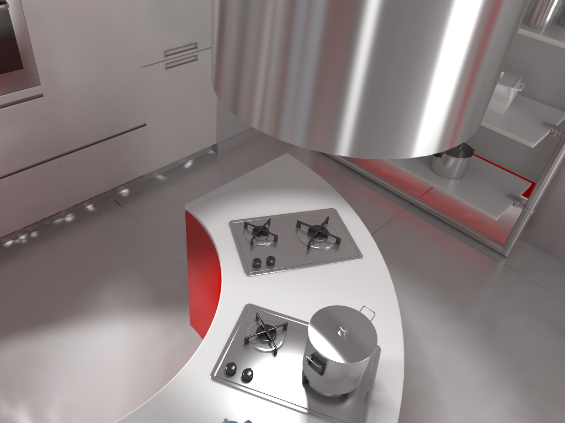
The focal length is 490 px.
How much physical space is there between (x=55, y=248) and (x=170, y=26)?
1.49 m

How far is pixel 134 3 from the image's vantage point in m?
2.69

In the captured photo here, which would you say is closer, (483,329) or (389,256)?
(483,329)

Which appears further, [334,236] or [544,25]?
[544,25]

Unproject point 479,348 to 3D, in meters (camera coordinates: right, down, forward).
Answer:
(1.06, 0.74, 2.64)

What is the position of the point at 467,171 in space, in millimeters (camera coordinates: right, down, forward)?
(1214, -263, 3220)

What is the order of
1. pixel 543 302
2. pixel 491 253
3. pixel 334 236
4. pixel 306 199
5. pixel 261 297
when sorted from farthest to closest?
pixel 491 253, pixel 543 302, pixel 306 199, pixel 334 236, pixel 261 297

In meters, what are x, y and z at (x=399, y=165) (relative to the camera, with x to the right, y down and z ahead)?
(0.76, -0.30, 3.20)

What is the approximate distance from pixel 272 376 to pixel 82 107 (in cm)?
205

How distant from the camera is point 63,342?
2.43m

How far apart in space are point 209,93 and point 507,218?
7.64 feet

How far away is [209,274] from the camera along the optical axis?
201 centimetres

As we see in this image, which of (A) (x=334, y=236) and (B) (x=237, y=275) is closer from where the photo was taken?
(B) (x=237, y=275)

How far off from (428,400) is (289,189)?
4.11ft

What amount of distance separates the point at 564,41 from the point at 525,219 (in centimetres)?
114

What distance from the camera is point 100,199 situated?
10.7 feet

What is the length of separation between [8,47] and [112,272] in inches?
50.1

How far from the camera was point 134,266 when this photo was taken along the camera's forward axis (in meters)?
2.86

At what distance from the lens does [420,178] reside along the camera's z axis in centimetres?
312

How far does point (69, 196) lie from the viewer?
119 inches

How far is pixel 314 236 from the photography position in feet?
6.06

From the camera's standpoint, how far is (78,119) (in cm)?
279

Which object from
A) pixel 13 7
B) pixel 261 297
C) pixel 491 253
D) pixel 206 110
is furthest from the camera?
pixel 206 110
